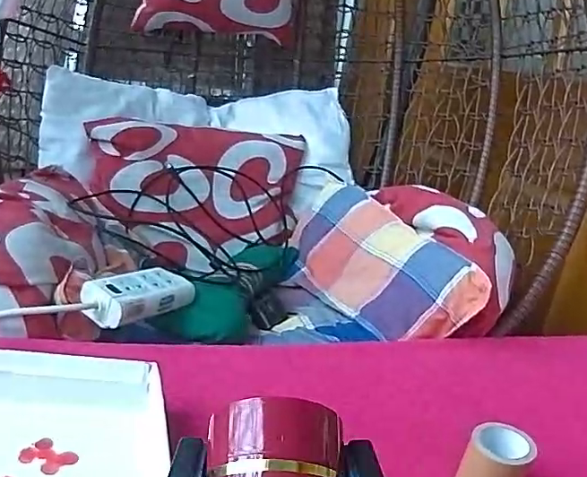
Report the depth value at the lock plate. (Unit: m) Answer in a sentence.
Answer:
I can't spot any lock plate.
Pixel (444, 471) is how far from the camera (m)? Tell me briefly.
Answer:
Approximately 0.377 meters.
